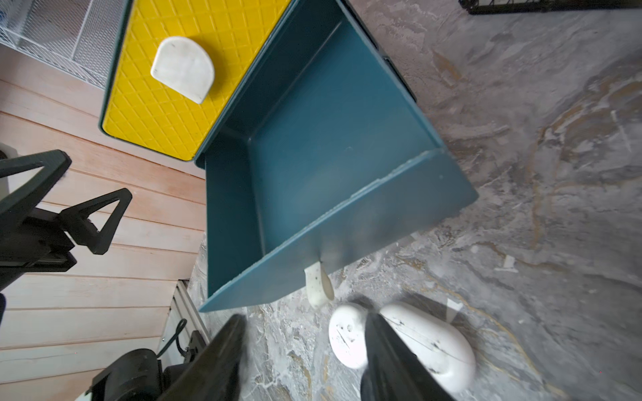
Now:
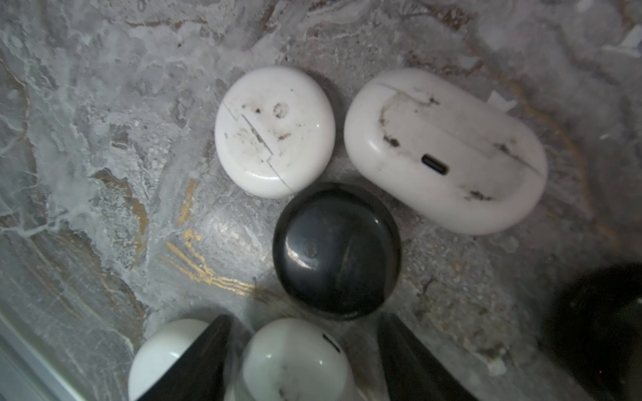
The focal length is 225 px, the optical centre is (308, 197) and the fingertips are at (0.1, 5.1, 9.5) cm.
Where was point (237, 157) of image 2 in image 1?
[338, 349]
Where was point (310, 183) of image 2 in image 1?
[366, 363]
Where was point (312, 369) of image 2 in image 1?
out of view
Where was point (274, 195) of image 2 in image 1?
[356, 368]
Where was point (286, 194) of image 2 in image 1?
[359, 367]
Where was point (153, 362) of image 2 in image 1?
out of view
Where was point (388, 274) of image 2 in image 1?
out of view
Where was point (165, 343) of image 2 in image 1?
out of view
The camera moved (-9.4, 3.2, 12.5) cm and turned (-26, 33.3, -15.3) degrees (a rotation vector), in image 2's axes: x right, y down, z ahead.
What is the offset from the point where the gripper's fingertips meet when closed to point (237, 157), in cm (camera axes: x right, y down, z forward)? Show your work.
In image 1: (338, 349)
Lens distortion: small, but non-square pixels can throw off triangulation
Estimated depth ≈ 8.7 cm
Right of the camera = (x - centre x) * depth / focal length = (237 - 308) * 8.7 / 225 = -2.7 cm
Down from the camera = (y - centre y) * depth / focal length = (157 - 197) * 8.7 / 225 = -1.5 cm
Offset = (right, down, depth) - fingertips = (-2.7, -1.5, 8.7) - (0.1, 5.1, 9.5) = (-2.8, -6.6, -0.8) cm
Would closing now pinch that exact spot? no
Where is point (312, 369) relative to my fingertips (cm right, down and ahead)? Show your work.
In image 1: out of view, so can't triangulate
Estimated depth ≈ 7.5 cm
Right of the camera ≈ 0.1 cm
Down from the camera ≈ 5.4 cm
Offset = (right, down, depth) - fingertips = (0.1, 5.4, 7.5) - (0.1, 5.1, 9.5) = (0.0, 0.3, -2.0) cm
Would closing now pinch that exact spot? yes
